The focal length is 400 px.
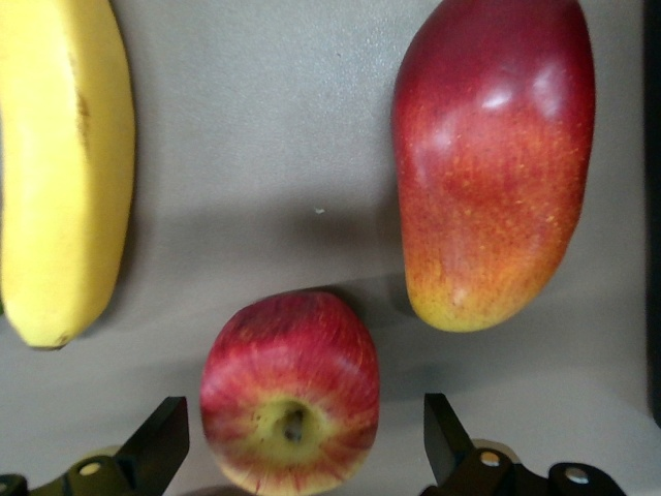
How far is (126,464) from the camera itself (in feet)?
0.37

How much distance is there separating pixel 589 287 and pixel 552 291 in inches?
0.67

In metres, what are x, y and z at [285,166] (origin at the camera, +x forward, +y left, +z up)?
(0.169, 0.020, 0.036)

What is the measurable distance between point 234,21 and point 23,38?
0.230 ft

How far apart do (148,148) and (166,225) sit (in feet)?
0.11

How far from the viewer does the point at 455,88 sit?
0.376ft

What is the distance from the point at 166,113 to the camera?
0.16 metres

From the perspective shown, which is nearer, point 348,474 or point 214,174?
point 348,474

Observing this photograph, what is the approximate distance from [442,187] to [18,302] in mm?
160

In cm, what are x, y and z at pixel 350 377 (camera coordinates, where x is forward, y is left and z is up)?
(13.0, -0.5, -4.1)

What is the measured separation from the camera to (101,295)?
0.16m

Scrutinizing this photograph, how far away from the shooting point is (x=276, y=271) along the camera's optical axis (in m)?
0.18

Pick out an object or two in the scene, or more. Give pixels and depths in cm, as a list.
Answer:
- apple (290, 393): 12.9 cm

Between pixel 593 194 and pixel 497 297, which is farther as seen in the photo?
pixel 593 194

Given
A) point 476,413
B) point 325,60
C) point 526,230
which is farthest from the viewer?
point 476,413

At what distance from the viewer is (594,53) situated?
0.518ft

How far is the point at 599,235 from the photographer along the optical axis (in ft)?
0.58

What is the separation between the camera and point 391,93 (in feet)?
0.53
